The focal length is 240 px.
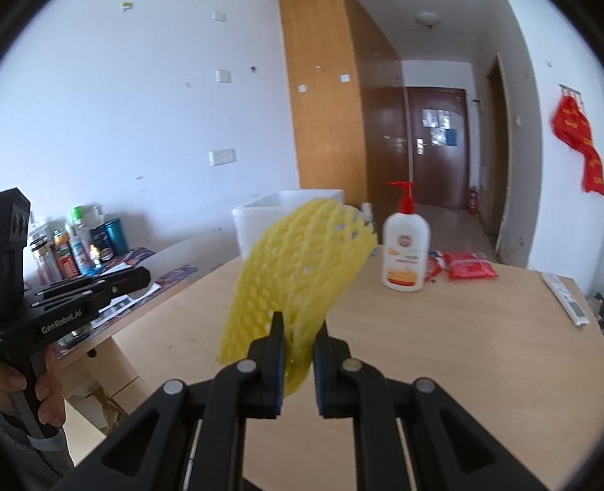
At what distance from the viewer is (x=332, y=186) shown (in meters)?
1.844

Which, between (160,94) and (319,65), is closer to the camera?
(160,94)

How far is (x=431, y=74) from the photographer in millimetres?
2745

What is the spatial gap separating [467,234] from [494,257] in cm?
63.0

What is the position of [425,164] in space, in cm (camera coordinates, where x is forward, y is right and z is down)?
(346.4, 202.9, -134.4)

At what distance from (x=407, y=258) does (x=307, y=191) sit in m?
0.282

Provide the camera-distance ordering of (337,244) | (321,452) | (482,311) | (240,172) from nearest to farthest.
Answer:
(337,244) → (321,452) → (482,311) → (240,172)

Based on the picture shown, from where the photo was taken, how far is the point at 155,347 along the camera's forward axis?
0.328 metres

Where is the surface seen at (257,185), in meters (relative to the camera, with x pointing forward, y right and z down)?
(1.581, -0.297, -0.403)

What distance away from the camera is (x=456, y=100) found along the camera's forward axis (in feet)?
8.910

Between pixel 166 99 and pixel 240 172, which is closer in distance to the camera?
pixel 166 99

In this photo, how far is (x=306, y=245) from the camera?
10.8 cm

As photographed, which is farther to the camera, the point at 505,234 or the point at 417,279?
the point at 505,234

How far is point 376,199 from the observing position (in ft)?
6.373

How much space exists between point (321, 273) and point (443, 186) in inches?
164.62

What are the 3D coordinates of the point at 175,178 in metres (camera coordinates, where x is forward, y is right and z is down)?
(1.060, -0.631, -0.342)

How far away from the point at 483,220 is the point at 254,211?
340.1cm

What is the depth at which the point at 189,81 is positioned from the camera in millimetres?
980

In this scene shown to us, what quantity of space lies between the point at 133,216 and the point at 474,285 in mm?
1242

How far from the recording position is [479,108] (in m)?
2.386

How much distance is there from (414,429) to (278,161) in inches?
71.25

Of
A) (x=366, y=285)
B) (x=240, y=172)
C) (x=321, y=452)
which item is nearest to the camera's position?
(x=321, y=452)

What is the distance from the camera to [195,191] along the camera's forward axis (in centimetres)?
117.9
